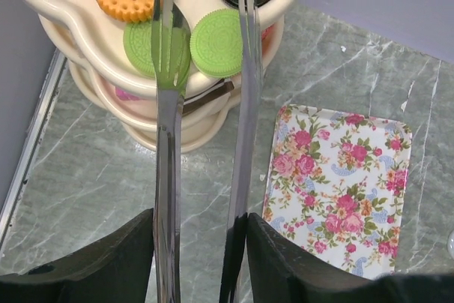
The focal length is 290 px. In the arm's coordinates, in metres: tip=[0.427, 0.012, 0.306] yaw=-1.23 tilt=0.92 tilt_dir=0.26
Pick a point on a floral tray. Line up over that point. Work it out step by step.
Floral tray: at (338, 175)
Where the gripper would land: (192, 199)
Gap right in the image ≈ 0.222 m
Gap up in the image ≈ 0.038 m
Image right, in the arm's axes = (cos(yaw), sin(yaw)) = (cos(-1.23), sin(-1.23)) = (0.334, -0.942)
Image up, in the arm's axes = (-sin(yaw), cos(yaw)) = (0.942, 0.334)
Move = gap right × image right + gap up × image up = 0.222 × (0.334, -0.942) + 0.038 × (0.942, 0.334) = (0.110, -0.196) m
Goal = tip + move = (0.427, 0.012) + (0.110, -0.196) = (0.537, -0.184) m
Distance to move = √(0.110² + (-0.196)²) = 0.225 m
Lined up before moving (within 0.02 m)? 0.225 ≥ 0.02, so no
